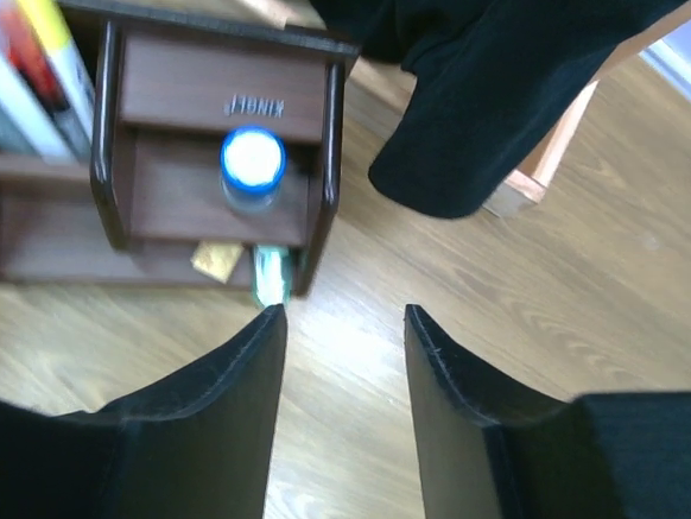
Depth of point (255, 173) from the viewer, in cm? 19.7 cm
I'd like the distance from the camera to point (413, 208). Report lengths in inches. 10.7 in
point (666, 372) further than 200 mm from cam yes
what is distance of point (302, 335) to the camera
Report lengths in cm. 34.6 cm
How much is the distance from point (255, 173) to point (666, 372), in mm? 425 mm
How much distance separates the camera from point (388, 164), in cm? 24.0 cm
